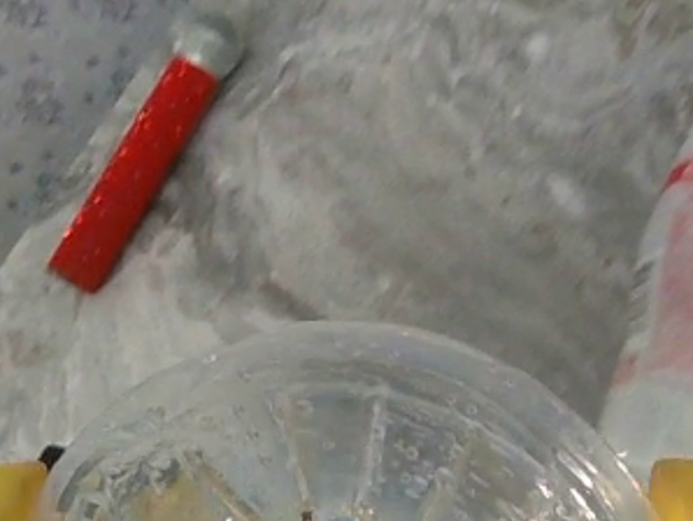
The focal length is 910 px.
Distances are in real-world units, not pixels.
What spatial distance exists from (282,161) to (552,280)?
0.743 ft

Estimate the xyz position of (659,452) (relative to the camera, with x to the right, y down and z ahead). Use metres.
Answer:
(0.114, 0.069, 0.339)

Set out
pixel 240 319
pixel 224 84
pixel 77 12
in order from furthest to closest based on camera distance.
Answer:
pixel 77 12
pixel 224 84
pixel 240 319

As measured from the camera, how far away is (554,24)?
544 millimetres

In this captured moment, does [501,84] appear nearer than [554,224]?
No

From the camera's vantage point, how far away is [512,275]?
483 millimetres

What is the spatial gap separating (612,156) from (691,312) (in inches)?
5.59

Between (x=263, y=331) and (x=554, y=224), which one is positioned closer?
(x=554, y=224)

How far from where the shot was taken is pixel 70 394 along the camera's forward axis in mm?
628

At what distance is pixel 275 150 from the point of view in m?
0.630

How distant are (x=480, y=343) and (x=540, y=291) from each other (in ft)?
0.133

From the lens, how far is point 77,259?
642 mm

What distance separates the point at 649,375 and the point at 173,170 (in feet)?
1.391

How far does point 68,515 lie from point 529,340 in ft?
1.273

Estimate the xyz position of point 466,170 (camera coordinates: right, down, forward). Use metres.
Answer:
(0.070, -0.053, 0.530)

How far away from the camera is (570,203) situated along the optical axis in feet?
1.582

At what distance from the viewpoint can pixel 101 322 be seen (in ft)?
2.114

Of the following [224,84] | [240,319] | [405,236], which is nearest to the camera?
[405,236]

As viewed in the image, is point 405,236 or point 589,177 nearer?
point 589,177

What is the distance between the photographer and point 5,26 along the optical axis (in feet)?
2.424

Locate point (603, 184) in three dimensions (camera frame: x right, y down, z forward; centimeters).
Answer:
(13.5, -4.0, 47.7)

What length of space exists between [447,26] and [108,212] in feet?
0.893

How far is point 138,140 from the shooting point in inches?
25.85
